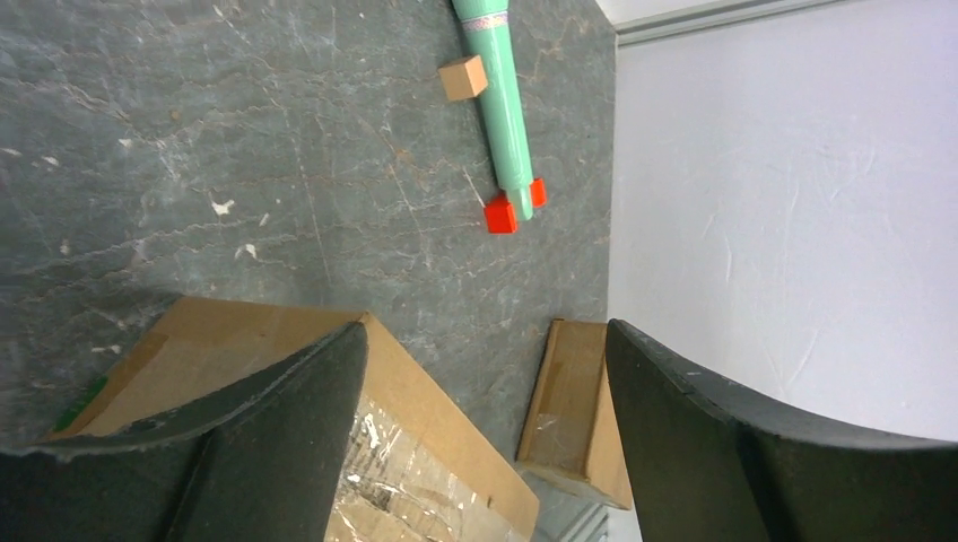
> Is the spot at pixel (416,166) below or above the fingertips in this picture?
above
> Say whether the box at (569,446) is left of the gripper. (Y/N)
N
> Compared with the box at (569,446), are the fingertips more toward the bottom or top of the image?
top
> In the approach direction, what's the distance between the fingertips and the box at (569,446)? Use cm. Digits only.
9.2
